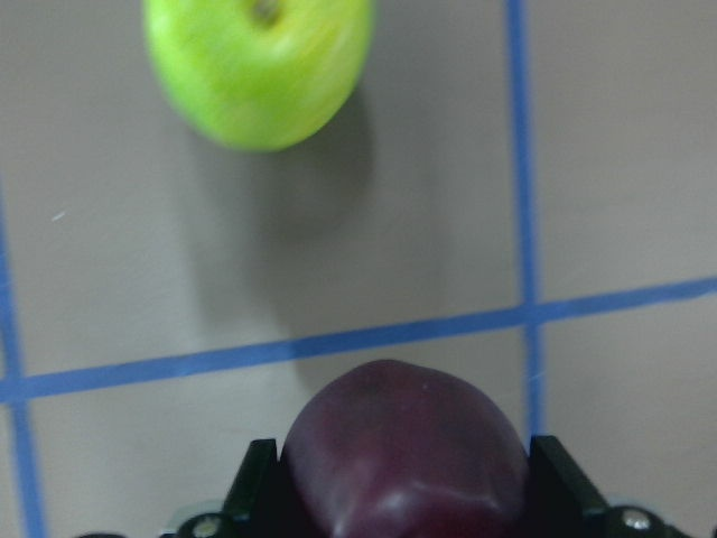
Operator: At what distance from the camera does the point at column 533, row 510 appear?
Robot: 13.3cm
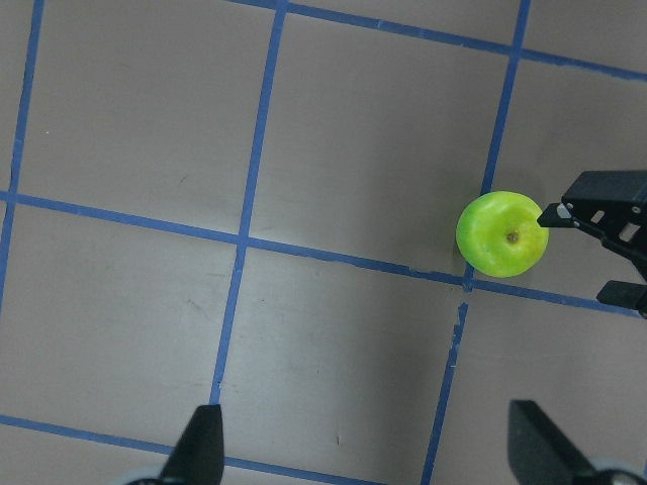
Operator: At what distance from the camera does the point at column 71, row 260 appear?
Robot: 48.6cm
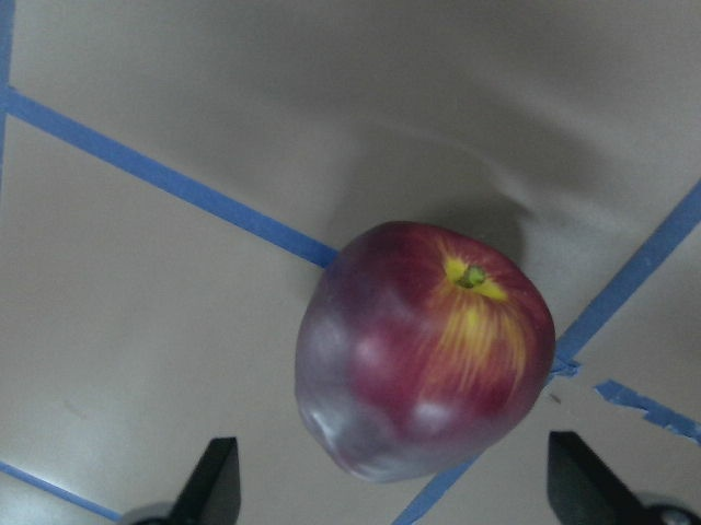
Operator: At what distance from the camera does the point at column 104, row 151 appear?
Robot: 19.3cm
